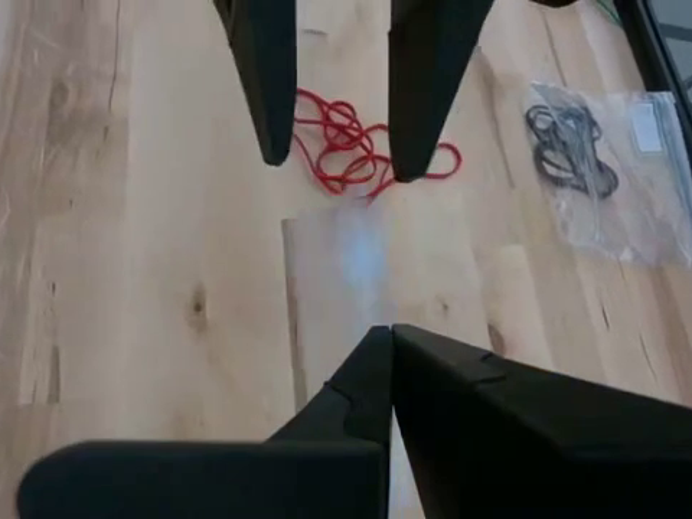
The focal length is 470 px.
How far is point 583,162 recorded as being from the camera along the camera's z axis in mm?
381

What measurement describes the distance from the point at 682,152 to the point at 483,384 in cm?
45.4

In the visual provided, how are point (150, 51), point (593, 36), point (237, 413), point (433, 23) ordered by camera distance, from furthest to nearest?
point (593, 36) > point (150, 51) > point (237, 413) > point (433, 23)

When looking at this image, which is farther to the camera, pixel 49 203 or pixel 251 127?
pixel 251 127

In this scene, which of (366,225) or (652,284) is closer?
(366,225)

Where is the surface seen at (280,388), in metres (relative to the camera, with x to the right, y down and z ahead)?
(-0.036, 0.071, 0.257)

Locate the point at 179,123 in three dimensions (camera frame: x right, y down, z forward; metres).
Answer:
(-0.105, -0.086, 0.293)

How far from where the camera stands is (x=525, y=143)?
37.3cm

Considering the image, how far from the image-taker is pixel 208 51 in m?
0.32

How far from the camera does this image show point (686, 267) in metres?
0.38

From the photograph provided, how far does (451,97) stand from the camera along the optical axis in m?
0.12

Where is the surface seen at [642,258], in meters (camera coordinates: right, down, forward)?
(0.233, 0.000, 0.366)

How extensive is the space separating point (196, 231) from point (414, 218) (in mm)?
142

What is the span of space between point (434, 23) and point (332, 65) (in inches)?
9.70

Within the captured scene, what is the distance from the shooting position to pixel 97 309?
0.24m

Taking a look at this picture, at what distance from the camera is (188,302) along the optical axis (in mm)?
259

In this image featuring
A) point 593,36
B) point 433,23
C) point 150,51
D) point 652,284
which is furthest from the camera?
point 593,36

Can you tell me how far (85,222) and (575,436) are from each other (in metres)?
0.27

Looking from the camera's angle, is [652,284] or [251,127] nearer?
[251,127]

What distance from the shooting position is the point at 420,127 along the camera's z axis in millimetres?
115

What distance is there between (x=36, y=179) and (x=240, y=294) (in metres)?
0.13

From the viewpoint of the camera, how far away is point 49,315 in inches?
9.31

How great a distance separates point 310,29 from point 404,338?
1.042ft
